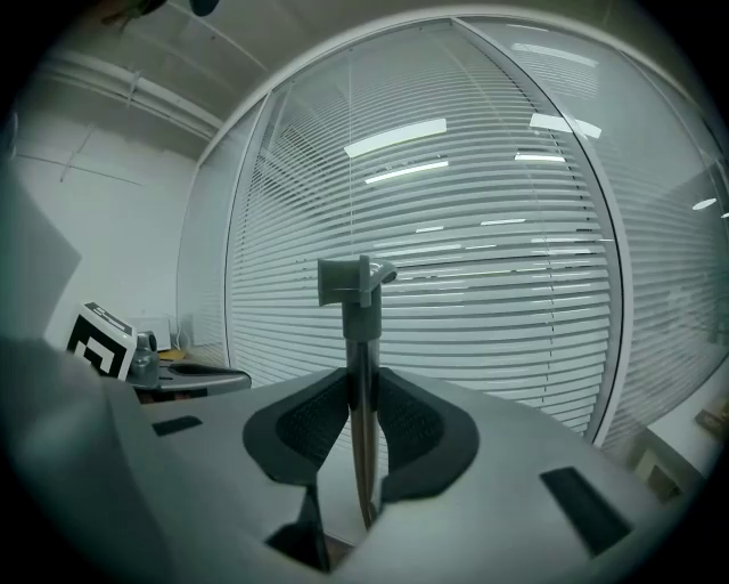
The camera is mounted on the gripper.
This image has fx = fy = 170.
Ranking the dustpan handle @ (362, 376) and the point at (508, 224) by distance from the camera, which comes out farther?

point at (508, 224)

Give me the depth of the point at (499, 313). (Unit: metres) Number only.

0.226

Do you think the point at (279, 157) or the point at (384, 181) is closer to the camera?

point at (384, 181)

what is distance of the point at (234, 330) to the camera
(Unit: metres) Number only.

0.495

Which is nearer to the camera, would you say: the point at (463, 348) or the point at (311, 289)?

point at (463, 348)

Please estimate how far the point at (463, 348) lies from the dustpan handle @ (362, 376). (Unit: metres) Number only.

0.221

